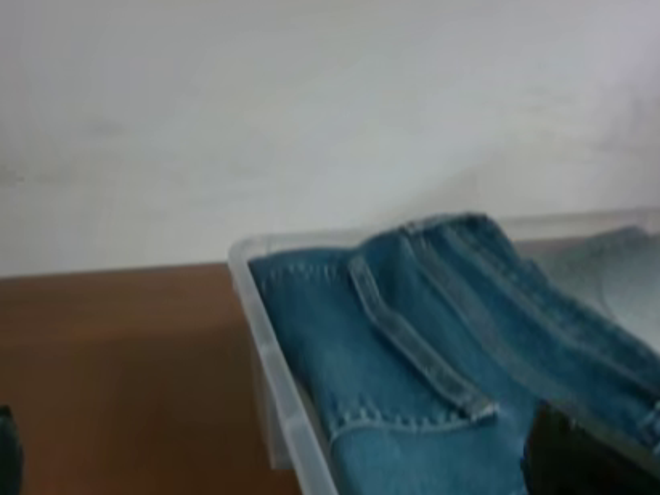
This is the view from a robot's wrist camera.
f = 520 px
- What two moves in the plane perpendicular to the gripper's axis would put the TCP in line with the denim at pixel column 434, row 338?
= right 3.3 inches and down 3.7 inches
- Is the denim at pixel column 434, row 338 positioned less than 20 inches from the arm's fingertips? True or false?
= true
